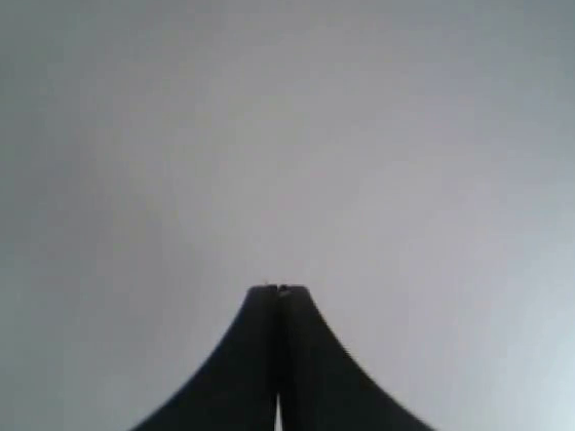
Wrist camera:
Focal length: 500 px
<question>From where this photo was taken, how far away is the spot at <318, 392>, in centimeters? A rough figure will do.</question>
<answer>Roughly 8 centimeters.</answer>
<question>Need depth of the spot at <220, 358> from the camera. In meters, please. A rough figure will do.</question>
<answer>Looks like 0.08 meters.</answer>
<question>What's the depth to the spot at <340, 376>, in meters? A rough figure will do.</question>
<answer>0.08 meters or so.</answer>
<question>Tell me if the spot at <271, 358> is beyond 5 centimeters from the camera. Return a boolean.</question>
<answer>True</answer>
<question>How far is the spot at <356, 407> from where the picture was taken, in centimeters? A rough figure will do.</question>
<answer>Looks like 7 centimeters.</answer>
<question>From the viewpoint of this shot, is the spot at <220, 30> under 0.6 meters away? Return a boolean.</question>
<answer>True</answer>
